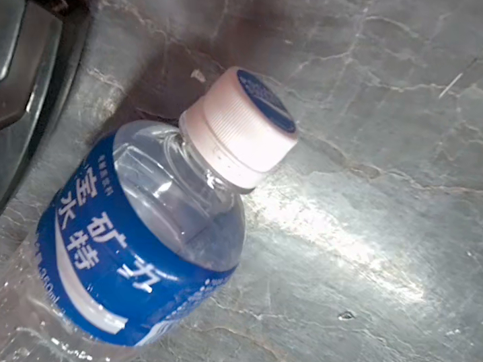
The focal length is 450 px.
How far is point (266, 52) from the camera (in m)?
0.16
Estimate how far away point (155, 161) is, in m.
0.14
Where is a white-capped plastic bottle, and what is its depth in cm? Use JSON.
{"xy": [132, 248], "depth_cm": 13.1}
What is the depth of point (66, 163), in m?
0.20
